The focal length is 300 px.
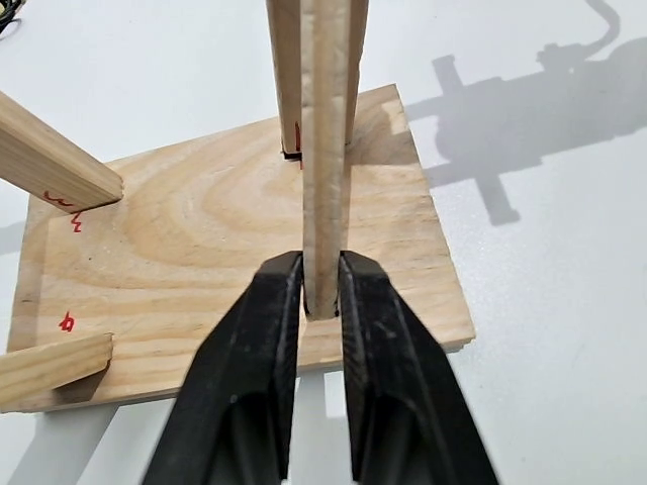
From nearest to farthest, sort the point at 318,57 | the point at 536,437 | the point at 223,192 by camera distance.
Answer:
the point at 318,57, the point at 536,437, the point at 223,192

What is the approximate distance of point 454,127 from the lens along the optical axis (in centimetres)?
17.8

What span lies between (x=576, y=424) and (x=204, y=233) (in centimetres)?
19.0

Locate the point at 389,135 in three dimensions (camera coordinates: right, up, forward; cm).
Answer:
(3.7, 6.3, 16.7)

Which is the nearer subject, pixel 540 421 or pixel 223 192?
pixel 540 421

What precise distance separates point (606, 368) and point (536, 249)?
0.058m

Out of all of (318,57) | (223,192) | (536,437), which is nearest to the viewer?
(318,57)

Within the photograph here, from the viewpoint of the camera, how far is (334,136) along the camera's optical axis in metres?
0.077

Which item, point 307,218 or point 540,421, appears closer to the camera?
point 307,218

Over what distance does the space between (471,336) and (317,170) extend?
10.0 cm

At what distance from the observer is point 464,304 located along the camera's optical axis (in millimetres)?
134

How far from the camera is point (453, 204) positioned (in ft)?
0.535

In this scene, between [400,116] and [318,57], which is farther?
[400,116]

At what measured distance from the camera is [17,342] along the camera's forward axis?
162mm

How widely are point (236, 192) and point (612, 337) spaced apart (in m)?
0.191

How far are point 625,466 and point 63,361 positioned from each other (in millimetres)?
236

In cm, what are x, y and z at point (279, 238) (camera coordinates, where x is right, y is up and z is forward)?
(-2.1, 0.6, 15.3)

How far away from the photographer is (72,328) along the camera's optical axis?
159 millimetres

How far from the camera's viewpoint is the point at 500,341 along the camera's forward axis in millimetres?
140

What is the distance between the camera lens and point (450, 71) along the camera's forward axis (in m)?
0.191

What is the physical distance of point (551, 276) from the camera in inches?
5.73

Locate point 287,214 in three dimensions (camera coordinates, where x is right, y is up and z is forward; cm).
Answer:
(-1.8, 1.9, 15.7)

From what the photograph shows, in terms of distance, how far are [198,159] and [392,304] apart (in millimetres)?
155
